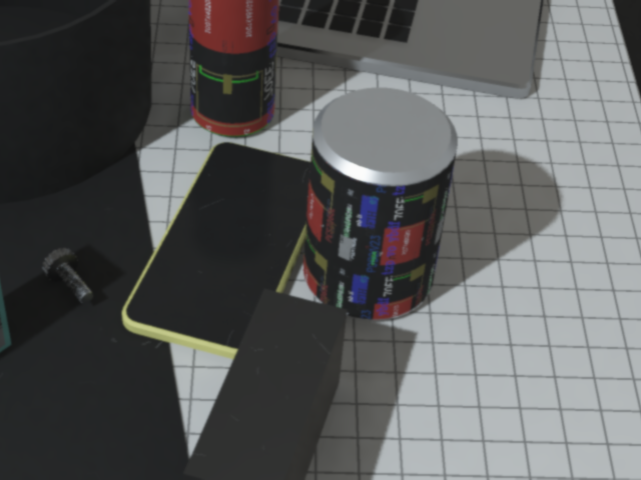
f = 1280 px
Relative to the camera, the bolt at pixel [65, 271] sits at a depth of 69.4 centimetres.
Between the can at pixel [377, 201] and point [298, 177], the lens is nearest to the can at pixel [377, 201].
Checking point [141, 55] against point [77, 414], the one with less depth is point [77, 414].
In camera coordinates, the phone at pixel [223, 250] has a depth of 71.8 centimetres.
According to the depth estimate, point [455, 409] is 66.1 centimetres from the camera.
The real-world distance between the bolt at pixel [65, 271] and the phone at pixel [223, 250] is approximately 8.8 centimetres.
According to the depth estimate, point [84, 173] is 75.9 centimetres from the camera.
